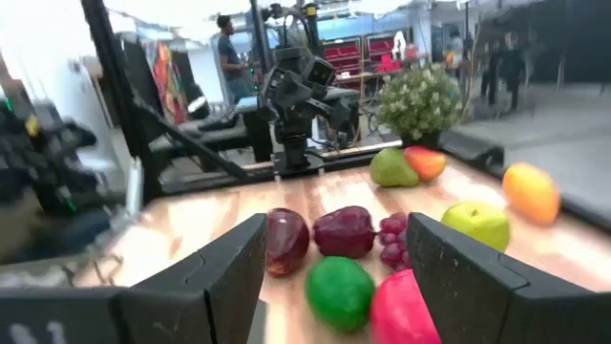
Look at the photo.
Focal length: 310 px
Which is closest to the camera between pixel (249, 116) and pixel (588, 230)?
pixel (588, 230)
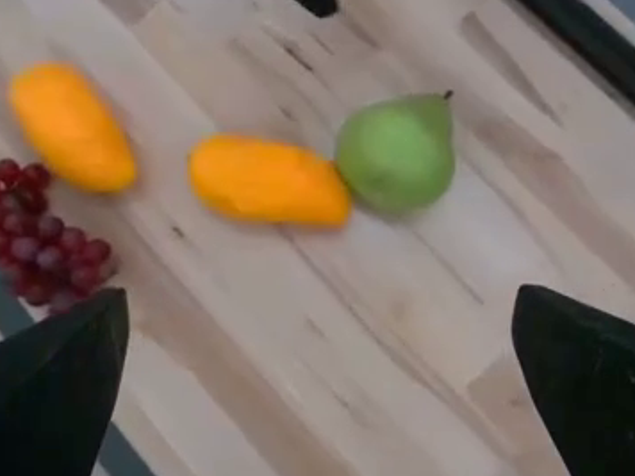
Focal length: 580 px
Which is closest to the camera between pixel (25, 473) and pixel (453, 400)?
pixel (25, 473)
